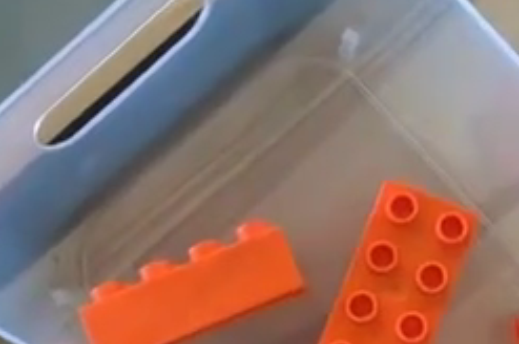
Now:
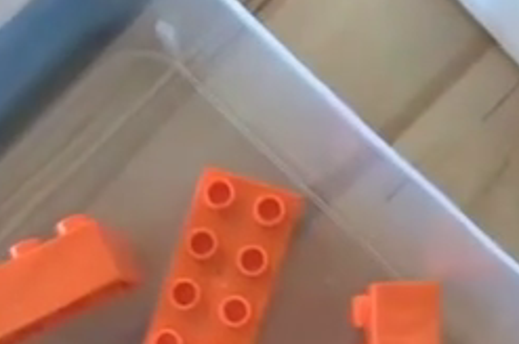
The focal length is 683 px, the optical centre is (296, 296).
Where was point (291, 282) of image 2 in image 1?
[451, 299]
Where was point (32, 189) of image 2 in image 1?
[195, 189]
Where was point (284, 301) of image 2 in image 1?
[444, 318]
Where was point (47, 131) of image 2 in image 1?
[213, 131]
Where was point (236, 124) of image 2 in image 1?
[405, 137]
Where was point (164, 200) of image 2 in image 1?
[328, 208]
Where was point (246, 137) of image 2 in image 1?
[415, 150]
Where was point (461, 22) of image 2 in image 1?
out of view
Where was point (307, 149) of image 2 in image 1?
[476, 167]
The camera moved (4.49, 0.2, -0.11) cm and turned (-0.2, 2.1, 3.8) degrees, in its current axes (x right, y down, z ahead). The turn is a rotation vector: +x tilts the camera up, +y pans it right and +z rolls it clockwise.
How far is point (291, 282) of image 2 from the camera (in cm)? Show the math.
Same point in image 1: (451, 299)
Lens distortion: small
Corrected for the turn = (451, 299) rotated by (0.2, -2.1, -3.8) degrees = (425, 287)
Disparity in x = 425 - 291 = 134 px
Pixels from centre = 425 - 296 = 129 px
Depth = (focal length * move right - pixels from centre * move ahead) / disparity = (683 * 4.49 - 129 * (-0.11)) / 134 = (3066.67 - (-14.19)) / 134 = 3080.86 / 134 = 23.0 cm
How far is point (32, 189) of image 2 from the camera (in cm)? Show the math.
Same point in image 1: (195, 189)
Lens distortion: small
Corrected for the turn = (195, 189) rotated by (0.2, -2.1, -3.8) degrees = (162, 194)
Disparity in x = 162 - 32 = 130 px
Pixels from centre = 162 - 296 = -134 px
Depth = (focal length * move right - pixels from centre * move ahead) / disparity = (683 * 4.49 - (-134) * (-0.11)) / 130 = (3066.67 - 14.74) / 130 = 3051.93 / 130 = 23.5 cm
